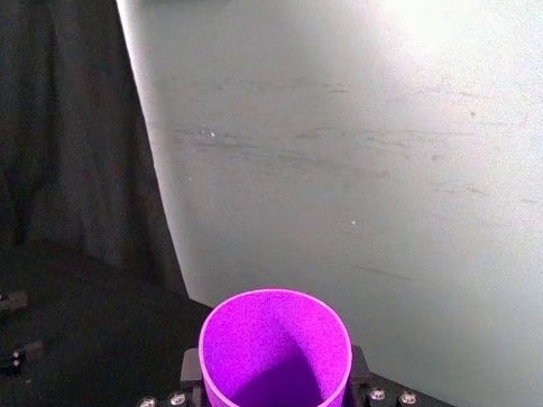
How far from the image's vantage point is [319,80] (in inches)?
29.46

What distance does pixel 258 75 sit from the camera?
81.0 cm

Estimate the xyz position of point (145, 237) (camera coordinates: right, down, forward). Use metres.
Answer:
(-0.285, 0.076, 0.982)

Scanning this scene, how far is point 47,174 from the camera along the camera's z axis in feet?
2.983

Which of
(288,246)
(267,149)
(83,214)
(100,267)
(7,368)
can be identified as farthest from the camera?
(83,214)

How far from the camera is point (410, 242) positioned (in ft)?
2.494

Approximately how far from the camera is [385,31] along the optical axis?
0.663 metres

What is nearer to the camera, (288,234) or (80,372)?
(80,372)

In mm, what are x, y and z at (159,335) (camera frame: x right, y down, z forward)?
(-154, 182, 599)

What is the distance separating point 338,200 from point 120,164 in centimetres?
48.8

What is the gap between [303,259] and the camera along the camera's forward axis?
2.965ft

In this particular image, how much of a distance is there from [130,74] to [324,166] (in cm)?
43.9

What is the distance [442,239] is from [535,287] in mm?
143

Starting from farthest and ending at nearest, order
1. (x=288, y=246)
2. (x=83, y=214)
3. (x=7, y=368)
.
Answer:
(x=83, y=214), (x=288, y=246), (x=7, y=368)

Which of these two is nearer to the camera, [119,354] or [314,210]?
[119,354]

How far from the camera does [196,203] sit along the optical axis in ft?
3.367

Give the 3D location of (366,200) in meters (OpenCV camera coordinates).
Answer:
(0.163, -0.006, 0.776)

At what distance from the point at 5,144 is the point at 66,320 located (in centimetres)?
40.7

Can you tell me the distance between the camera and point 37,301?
69.3 centimetres

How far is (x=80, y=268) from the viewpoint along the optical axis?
0.786 metres

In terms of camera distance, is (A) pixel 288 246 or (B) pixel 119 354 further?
(A) pixel 288 246

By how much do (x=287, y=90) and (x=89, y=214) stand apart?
0.536 metres

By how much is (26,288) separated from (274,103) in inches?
21.48
